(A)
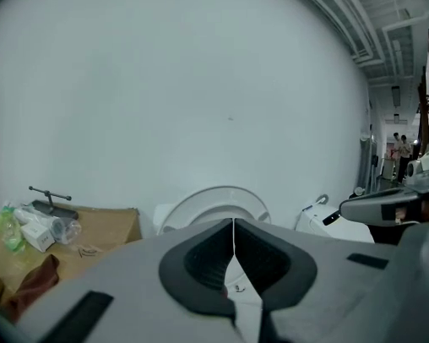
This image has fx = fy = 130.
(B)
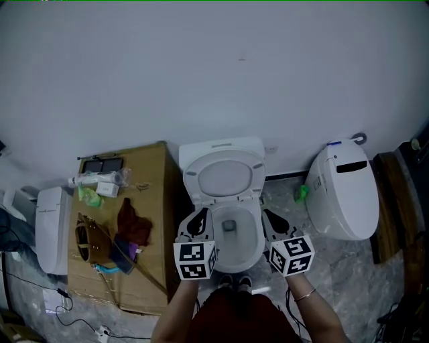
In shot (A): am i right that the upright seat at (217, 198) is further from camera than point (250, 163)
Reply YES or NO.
NO.
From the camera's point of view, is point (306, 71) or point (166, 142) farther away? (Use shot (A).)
Point (306, 71), by depth.
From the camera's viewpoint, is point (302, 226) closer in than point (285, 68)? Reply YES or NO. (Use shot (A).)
NO.
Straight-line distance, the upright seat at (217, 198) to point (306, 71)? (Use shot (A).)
Approximately 1003 mm.
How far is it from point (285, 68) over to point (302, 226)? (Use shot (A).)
Approximately 1036 mm.
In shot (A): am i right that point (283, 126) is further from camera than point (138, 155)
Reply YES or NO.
YES.
